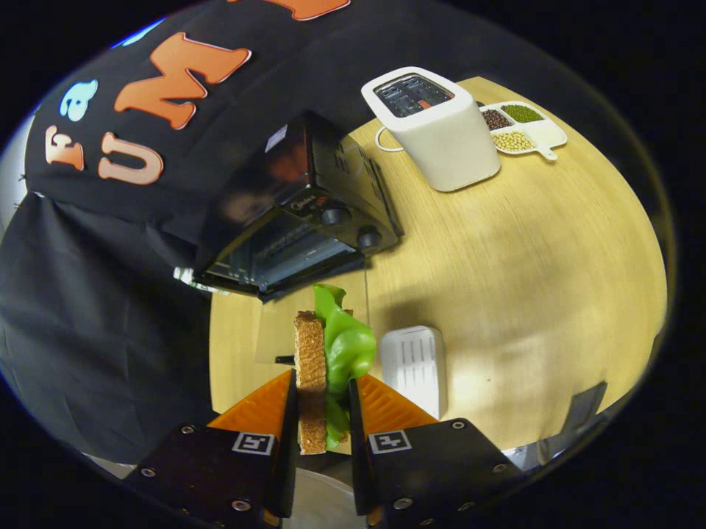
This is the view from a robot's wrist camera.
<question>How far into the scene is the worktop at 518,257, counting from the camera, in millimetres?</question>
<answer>259 millimetres</answer>
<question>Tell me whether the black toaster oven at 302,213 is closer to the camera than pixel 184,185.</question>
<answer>yes</answer>
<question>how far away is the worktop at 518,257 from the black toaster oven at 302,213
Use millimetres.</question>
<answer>276 millimetres</answer>
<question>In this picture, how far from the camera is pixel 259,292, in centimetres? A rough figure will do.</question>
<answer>46 centimetres</answer>
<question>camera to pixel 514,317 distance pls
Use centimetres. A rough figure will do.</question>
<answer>24 centimetres</answer>
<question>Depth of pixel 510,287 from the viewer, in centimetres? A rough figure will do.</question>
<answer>26 centimetres</answer>
